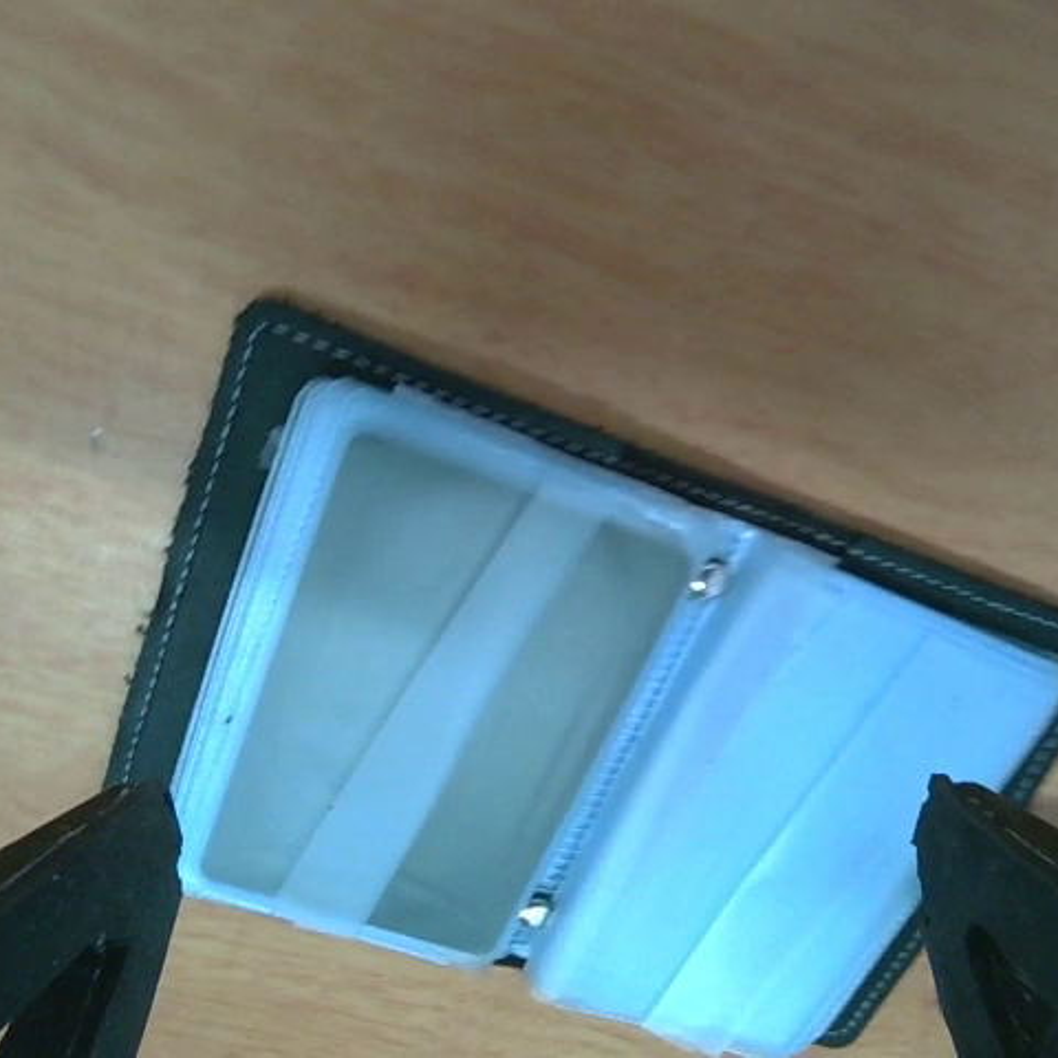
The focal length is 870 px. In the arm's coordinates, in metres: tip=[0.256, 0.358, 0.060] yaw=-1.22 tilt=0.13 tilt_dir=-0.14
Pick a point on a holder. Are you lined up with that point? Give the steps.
Holder: pixel (635, 730)
Going straight down, the gripper lands at: (528, 633)
Error right in the image: about 0.018 m
Error up in the image: about -0.020 m
Image right, in the arm's axes = (cos(yaw), sin(yaw)) = (cos(-1.22), sin(-1.22)) = (0.344, -0.939)
Image up, in the arm's axes = (-sin(yaw), cos(yaw)) = (0.939, 0.344)
Move = error right * image right + error up * image up = 0.018 * (0.344, -0.939) + (-0.020) * (0.939, 0.344) = (-0.013, -0.024) m
Target = tip + move = (0.256, 0.358) + (-0.013, -0.024) = (0.243, 0.334) m
Length of the move = sqrt((-0.013)^2 + (-0.024)^2) = 0.027 m
Lined up (within 0.02 m)? 0.027 >= 0.02, so no
